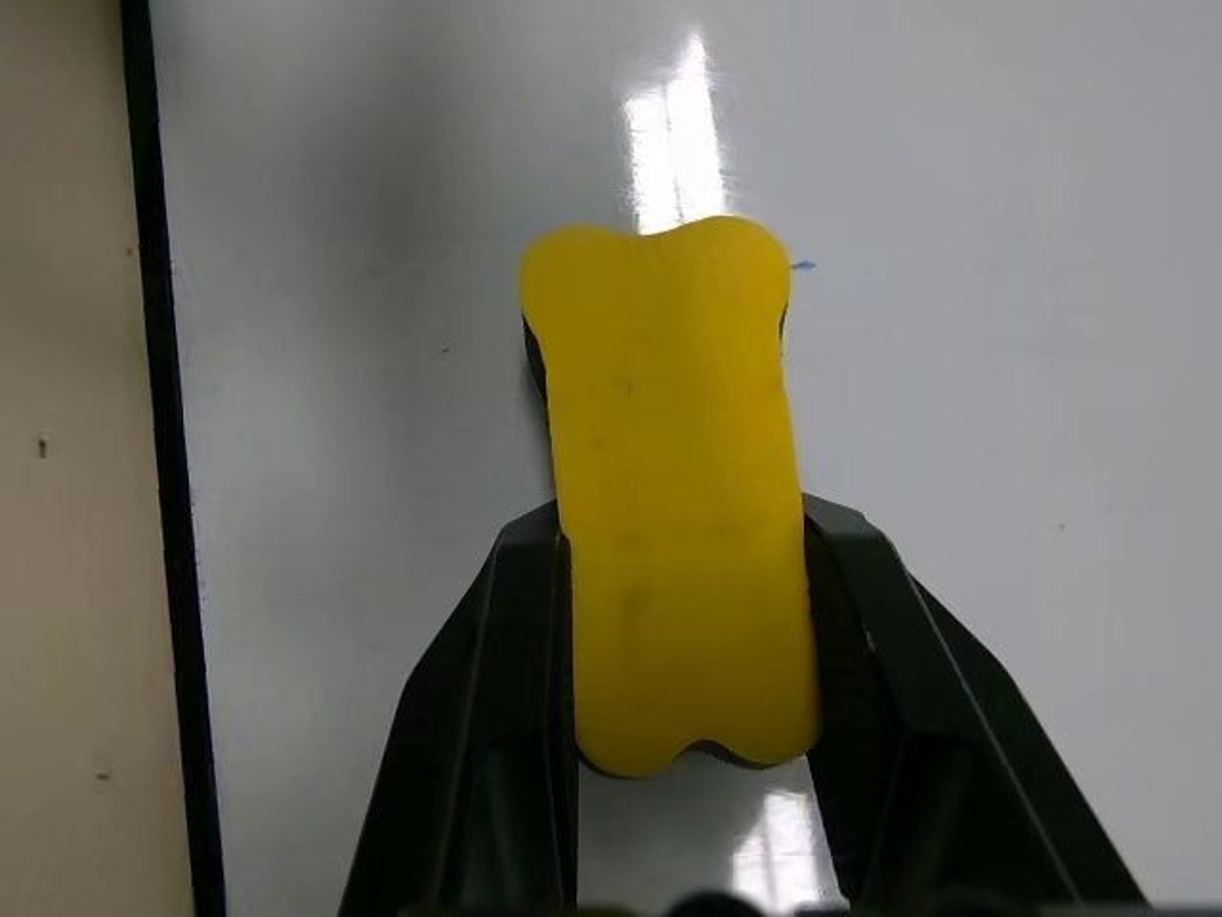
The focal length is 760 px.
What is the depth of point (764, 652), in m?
0.079
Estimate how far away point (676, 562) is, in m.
0.083
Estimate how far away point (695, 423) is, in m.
0.088
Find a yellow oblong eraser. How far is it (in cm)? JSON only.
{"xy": [655, 329], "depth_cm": 9.2}
